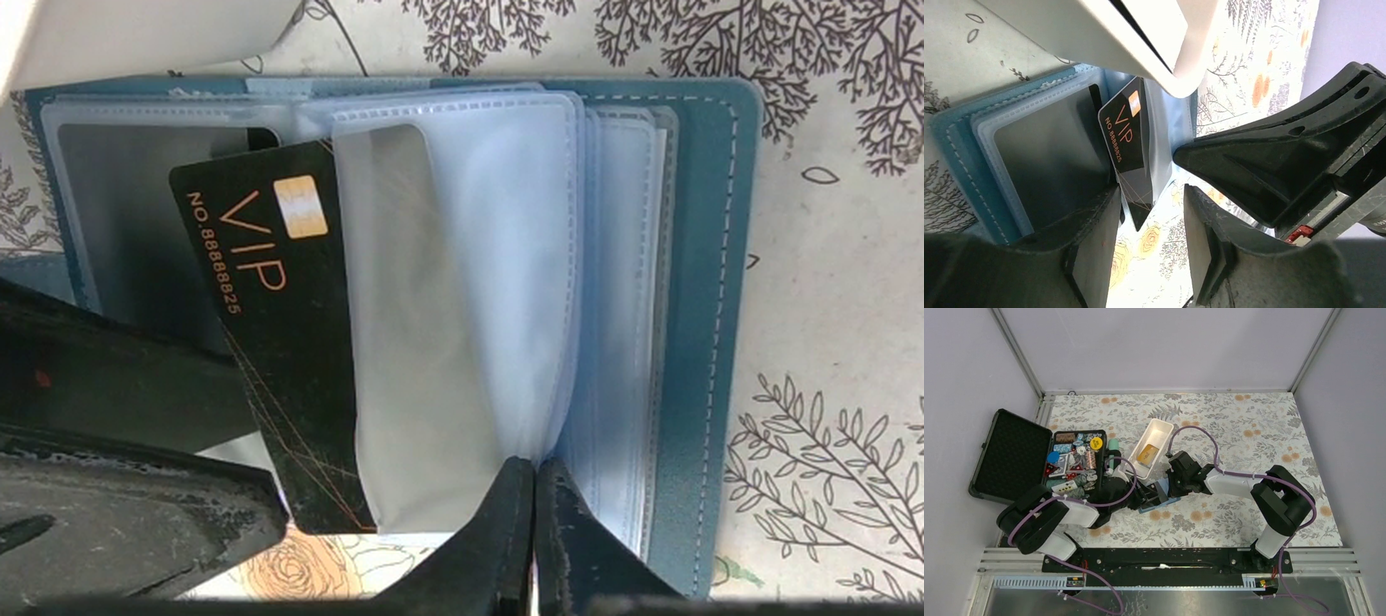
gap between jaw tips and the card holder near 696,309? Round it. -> 5 centimetres.
